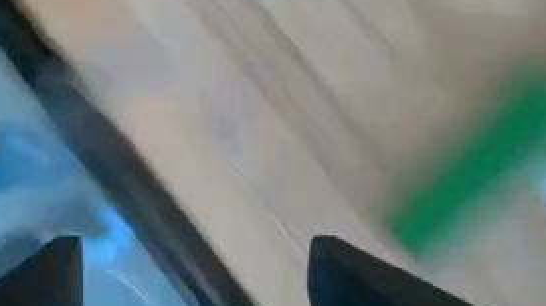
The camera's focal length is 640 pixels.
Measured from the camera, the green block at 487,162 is nine inches away.
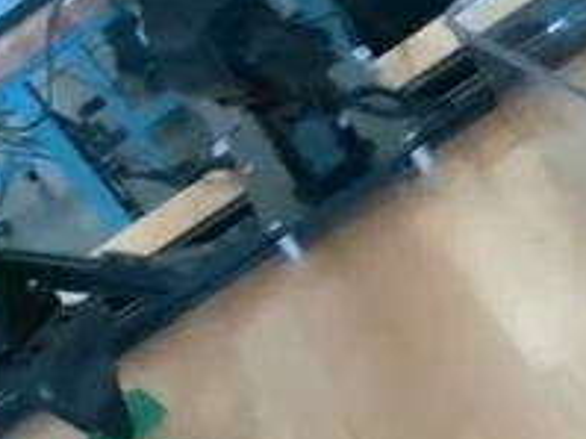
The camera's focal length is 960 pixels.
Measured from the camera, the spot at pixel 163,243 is thirty inches away.
